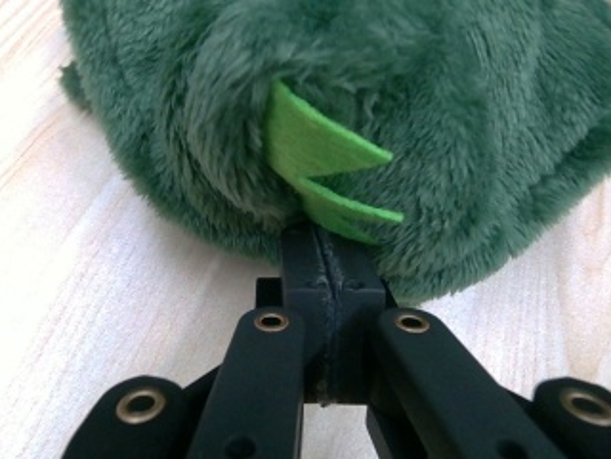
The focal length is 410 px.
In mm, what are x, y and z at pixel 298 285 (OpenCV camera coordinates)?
(-1, 11, 77)

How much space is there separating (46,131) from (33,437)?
9.5 cm

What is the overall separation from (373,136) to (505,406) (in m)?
0.058

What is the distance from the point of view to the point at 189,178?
0.085 meters

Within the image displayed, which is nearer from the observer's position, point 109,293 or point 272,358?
point 272,358

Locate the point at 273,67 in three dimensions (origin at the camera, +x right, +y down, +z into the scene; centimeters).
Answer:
(-0.6, -3.2, 8.1)

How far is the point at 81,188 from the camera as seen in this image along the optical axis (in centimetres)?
12.8

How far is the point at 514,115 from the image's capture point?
98mm

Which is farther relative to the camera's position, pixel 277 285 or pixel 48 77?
pixel 48 77

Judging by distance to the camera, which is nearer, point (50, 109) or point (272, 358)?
point (272, 358)

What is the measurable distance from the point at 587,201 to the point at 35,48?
0.211m

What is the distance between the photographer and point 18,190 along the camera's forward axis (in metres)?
0.124

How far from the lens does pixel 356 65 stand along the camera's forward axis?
0.083 meters

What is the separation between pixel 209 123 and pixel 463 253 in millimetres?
58

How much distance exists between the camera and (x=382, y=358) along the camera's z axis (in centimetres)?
6.9

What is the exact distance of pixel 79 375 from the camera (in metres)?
0.107

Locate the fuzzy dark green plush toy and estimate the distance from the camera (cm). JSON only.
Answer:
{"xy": [369, 123], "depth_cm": 9.0}

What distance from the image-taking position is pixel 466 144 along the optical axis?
0.307 feet
